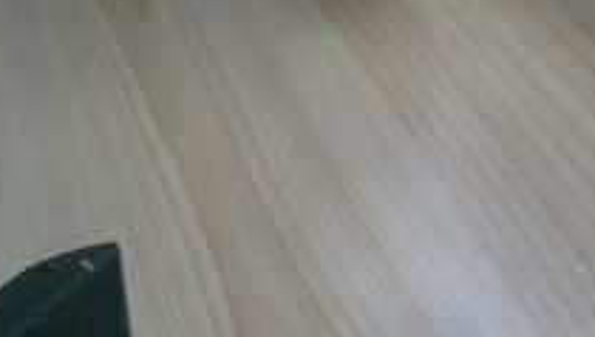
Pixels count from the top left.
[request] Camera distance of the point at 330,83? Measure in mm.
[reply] 197 millimetres.
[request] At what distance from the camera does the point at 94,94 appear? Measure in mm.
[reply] 204 millimetres.
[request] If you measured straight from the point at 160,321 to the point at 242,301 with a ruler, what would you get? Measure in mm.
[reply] 21 millimetres.
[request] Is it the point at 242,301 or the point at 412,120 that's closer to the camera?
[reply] The point at 242,301.
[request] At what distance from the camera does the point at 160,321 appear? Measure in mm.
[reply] 156 millimetres.
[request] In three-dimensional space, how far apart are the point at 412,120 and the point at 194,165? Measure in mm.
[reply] 66 millimetres.
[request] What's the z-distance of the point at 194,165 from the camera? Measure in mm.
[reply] 184 millimetres.
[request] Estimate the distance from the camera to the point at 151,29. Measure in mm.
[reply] 219 millimetres.
